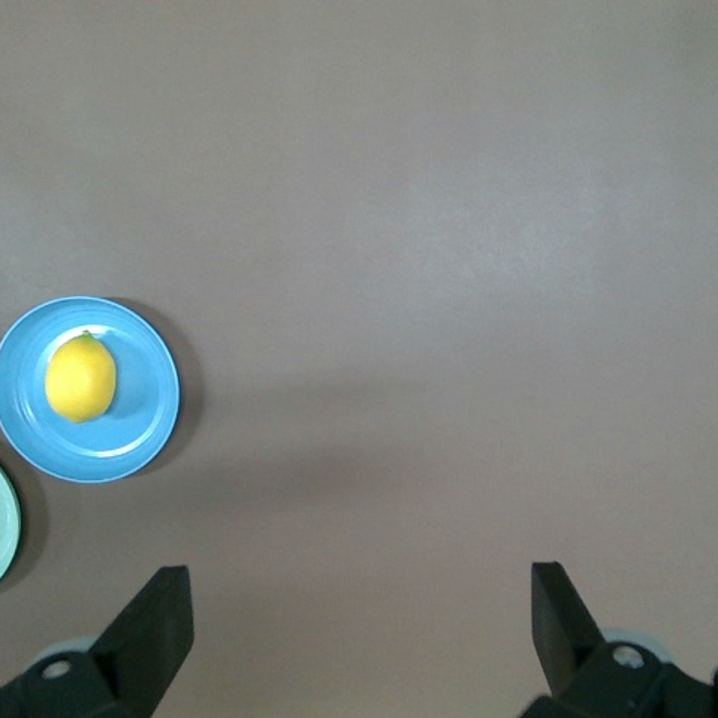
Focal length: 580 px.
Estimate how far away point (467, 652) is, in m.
0.655
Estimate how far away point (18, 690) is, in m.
0.098
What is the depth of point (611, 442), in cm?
62.9
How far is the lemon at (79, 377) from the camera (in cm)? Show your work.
Actual size ~ 7.6 cm
Edges: (63, 345), (98, 414)
Apparent size = sqrt((98 - 63)**2 + (414 - 345)**2) = 77 px
Distance = focal length * actual size / apparent size = 580 * 7.6 / 77 = 57.2 cm
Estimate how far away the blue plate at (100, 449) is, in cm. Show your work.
Actual size ~ 19.9 cm
Edges: (85, 296), (85, 482)
Apparent size = 482 - 296 = 186 px
Distance = focal length * actual size / apparent size = 580 * 19.9 / 186 = 62.1 cm
